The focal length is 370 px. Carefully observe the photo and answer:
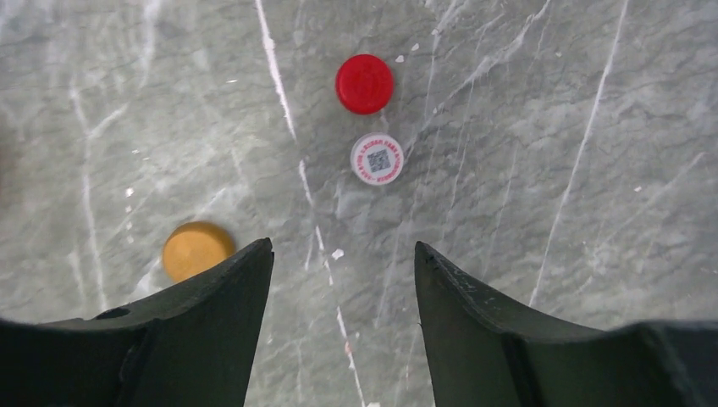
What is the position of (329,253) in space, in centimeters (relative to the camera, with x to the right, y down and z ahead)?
(-1.8, 3.0, 23.3)

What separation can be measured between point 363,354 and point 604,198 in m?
0.193

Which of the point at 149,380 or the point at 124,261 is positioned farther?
the point at 124,261

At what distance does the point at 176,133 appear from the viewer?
0.675 feet

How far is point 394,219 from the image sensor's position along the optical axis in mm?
230

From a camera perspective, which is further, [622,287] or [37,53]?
[622,287]

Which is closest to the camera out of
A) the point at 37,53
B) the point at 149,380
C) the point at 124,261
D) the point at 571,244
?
the point at 149,380

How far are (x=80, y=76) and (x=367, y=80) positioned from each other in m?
0.154

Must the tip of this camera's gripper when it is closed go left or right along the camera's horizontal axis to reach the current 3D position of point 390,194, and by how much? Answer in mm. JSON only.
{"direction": "right", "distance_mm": 26}

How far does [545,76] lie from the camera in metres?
0.216

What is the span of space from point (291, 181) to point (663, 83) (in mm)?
236

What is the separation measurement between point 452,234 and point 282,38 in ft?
0.507

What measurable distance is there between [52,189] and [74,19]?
9.4 centimetres

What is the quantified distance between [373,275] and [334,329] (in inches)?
1.85

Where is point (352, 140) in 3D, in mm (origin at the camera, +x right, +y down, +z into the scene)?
(-3, -38, 215)

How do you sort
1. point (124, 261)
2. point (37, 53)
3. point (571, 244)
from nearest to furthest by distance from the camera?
point (37, 53), point (124, 261), point (571, 244)

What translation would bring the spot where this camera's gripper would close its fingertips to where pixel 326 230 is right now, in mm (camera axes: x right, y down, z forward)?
(-14, -2, 79)

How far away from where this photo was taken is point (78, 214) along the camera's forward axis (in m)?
0.212

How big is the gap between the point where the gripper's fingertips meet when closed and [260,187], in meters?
0.091

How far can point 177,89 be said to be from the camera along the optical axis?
0.655 ft

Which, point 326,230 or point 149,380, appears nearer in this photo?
point 149,380

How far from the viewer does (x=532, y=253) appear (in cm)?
24.6

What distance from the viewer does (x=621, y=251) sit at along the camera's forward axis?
251mm

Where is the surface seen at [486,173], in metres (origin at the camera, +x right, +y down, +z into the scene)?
(0.080, -0.020, 0.228)

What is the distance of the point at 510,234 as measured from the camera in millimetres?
241

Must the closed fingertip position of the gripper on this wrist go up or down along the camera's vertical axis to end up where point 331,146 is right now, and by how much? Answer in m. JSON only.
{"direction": "up", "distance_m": 0.052}

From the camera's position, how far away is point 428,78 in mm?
210
